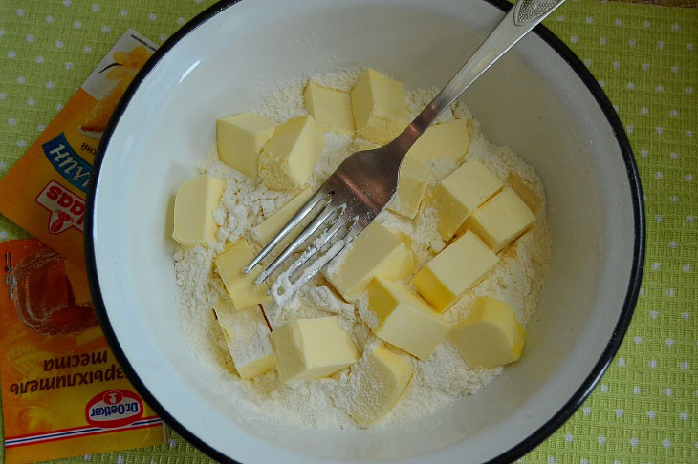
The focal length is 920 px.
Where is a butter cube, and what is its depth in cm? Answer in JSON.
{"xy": [370, 261], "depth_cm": 38.0}
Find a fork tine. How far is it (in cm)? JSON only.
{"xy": [286, 229], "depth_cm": 38.2}
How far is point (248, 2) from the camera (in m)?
0.376
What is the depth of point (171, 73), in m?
0.372
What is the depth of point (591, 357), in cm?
35.0
